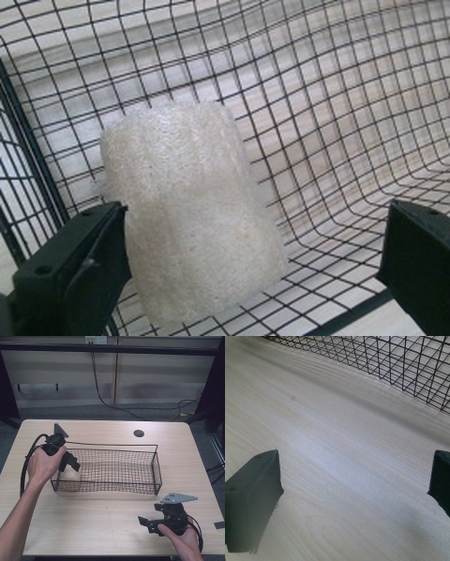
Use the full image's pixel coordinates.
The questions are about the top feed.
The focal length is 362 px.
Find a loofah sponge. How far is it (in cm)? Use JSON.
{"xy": [189, 214], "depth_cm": 13.0}
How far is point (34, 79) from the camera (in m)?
0.167
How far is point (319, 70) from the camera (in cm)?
21.6
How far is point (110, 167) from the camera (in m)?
0.135
